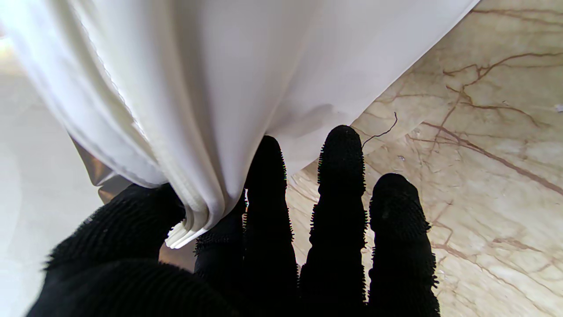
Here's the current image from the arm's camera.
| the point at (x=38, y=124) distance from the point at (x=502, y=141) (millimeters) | 798 |
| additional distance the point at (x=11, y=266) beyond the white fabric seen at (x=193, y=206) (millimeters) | 282 |
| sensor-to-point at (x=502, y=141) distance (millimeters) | 113 |
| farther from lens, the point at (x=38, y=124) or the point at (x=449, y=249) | point at (x=38, y=124) |
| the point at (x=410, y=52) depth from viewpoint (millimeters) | 121 |
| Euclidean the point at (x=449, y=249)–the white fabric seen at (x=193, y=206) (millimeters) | 177 |
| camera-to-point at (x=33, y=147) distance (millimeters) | 512 |
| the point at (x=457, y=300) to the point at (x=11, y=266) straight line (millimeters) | 597 |
